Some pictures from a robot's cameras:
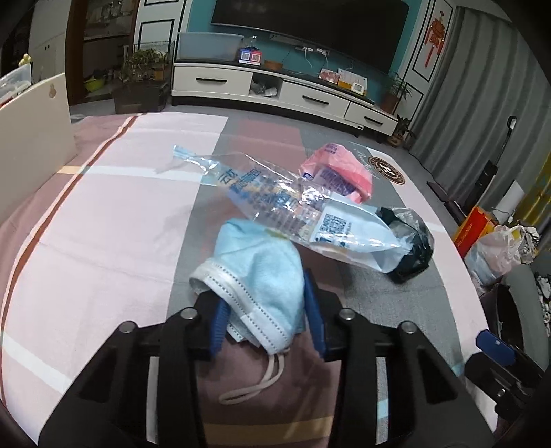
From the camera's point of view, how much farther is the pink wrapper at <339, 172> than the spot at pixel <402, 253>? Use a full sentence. The difference in camera distance, the pink wrapper at <339, 172> minus the spot at pixel <402, 253>, is 6.5 centimetres.
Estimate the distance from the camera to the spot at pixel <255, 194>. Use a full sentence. The spot at pixel <255, 194> is at a depth of 12.7 centimetres.
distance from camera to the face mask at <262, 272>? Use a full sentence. The face mask at <262, 272> appears at a camera distance of 10.3 centimetres.
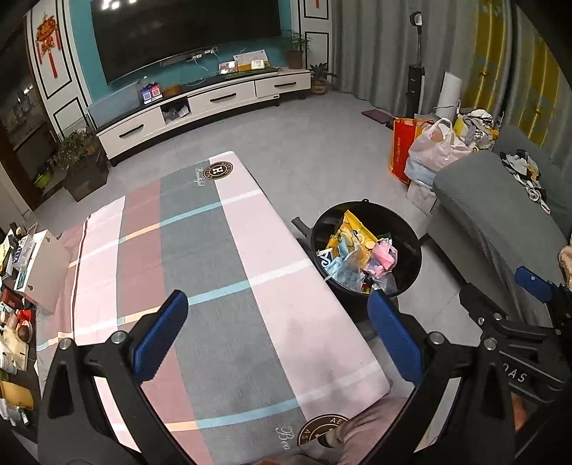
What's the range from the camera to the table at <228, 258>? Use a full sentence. The table at <228, 258> is at a depth of 39.3 centimetres.
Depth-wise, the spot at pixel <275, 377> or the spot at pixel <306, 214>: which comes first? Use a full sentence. Between the spot at pixel <275, 377> and the spot at pixel <306, 214>, the one that comes first in depth is the spot at pixel <275, 377>.
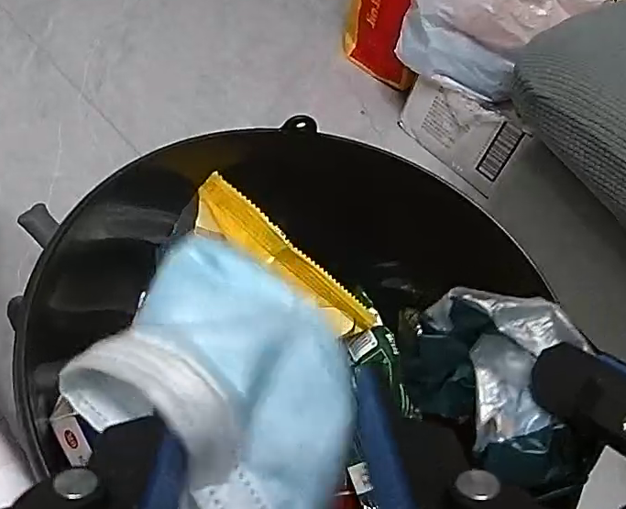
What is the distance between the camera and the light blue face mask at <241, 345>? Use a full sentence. The camera depth at the light blue face mask at <241, 345> is 10.9 centimetres.
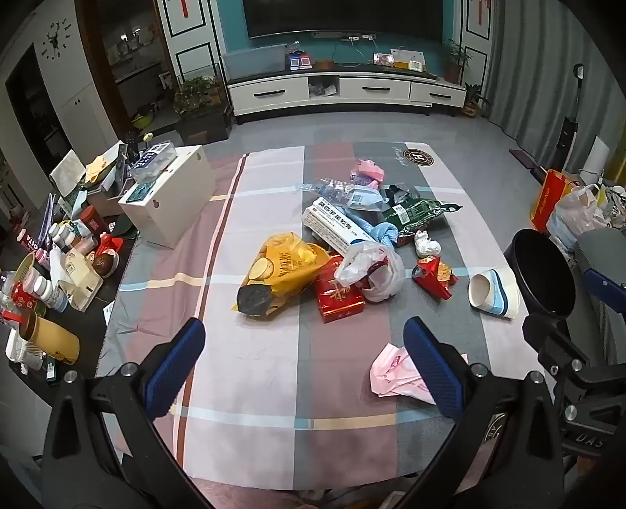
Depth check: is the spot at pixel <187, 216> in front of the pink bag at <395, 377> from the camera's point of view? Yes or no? no
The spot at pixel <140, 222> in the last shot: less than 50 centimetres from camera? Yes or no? yes
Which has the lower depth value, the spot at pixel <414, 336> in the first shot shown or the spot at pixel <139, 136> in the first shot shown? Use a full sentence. Of the spot at pixel <414, 336> in the first shot shown and the spot at pixel <139, 136> in the first shot shown, the shallower in depth is the spot at pixel <414, 336> in the first shot shown.
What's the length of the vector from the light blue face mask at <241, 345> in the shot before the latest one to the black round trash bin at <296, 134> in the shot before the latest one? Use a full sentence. The light blue face mask at <241, 345> in the shot before the latest one and the black round trash bin at <296, 134> in the shot before the latest one are 15.8 centimetres apart.
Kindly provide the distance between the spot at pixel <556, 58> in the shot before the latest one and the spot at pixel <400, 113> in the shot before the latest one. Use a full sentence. Between the spot at pixel <556, 58> in the shot before the latest one and the spot at pixel <400, 113> in the shot before the latest one, the distance is 50.1 centimetres.
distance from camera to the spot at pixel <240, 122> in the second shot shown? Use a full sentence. The spot at pixel <240, 122> in the second shot shown has a depth from the camera of 170.8 centimetres.
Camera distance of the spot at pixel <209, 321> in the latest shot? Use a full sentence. The depth of the spot at pixel <209, 321> in the latest shot is 32.6 centimetres.
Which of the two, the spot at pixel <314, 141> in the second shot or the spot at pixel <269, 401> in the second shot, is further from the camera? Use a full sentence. Between the spot at pixel <314, 141> in the second shot and the spot at pixel <269, 401> in the second shot, the greater distance from the camera belongs to the spot at pixel <314, 141> in the second shot.
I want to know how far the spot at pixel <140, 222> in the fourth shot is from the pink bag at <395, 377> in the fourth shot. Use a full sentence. As the crow flies, the spot at pixel <140, 222> in the fourth shot to the pink bag at <395, 377> in the fourth shot is 47.5 centimetres.
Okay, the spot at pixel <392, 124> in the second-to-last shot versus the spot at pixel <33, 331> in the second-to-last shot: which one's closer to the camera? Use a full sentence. Of the spot at pixel <392, 124> in the second-to-last shot and the spot at pixel <33, 331> in the second-to-last shot, the shallower in depth is the spot at pixel <33, 331> in the second-to-last shot.
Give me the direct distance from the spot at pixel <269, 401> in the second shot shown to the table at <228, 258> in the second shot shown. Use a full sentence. The distance separating the spot at pixel <269, 401> in the second shot shown and the table at <228, 258> in the second shot shown is roughly 25.5 centimetres.
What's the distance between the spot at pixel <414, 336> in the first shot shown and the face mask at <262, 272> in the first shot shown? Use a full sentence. The spot at pixel <414, 336> in the first shot shown and the face mask at <262, 272> in the first shot shown sit about 7.7 centimetres from each other.
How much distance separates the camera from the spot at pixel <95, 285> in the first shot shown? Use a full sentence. Measured from the camera, the spot at pixel <95, 285> in the first shot shown is 10.6 centimetres away.
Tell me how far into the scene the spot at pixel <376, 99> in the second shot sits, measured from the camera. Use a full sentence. The estimated depth of the spot at pixel <376, 99> in the second shot from the camera is 186.2 centimetres.
